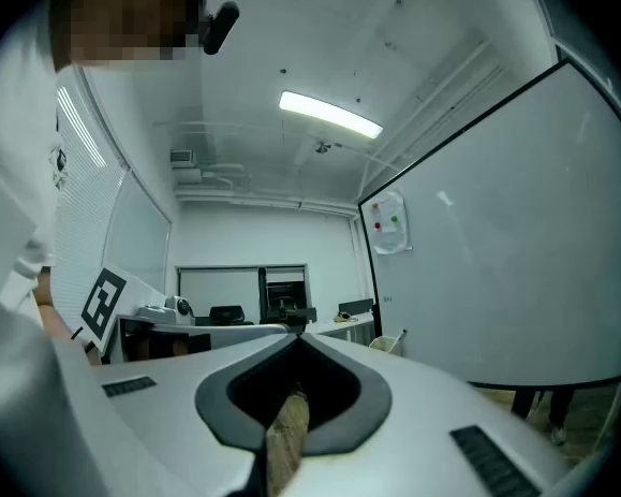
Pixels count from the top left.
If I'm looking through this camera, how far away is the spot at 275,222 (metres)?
2.842 m.

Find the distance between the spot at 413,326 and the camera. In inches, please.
23.3 in.

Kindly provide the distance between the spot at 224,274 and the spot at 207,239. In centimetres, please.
62.5 cm.

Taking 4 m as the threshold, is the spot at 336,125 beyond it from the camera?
No.

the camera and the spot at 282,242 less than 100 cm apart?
No.

